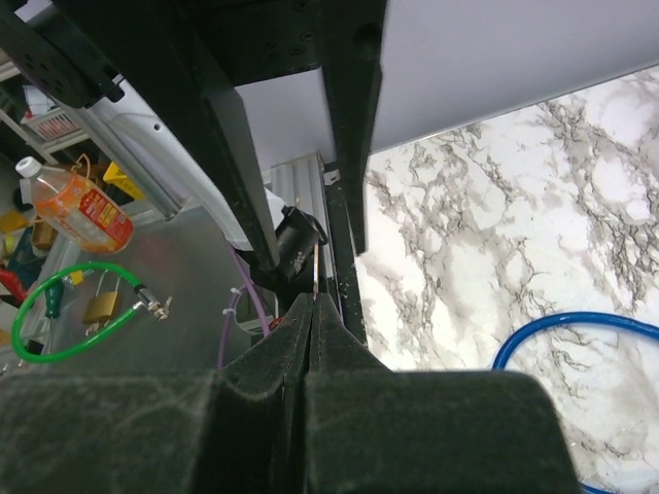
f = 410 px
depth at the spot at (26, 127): 200 centimeters.
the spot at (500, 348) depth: 43 centimeters.
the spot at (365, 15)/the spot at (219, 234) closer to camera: The spot at (365, 15).
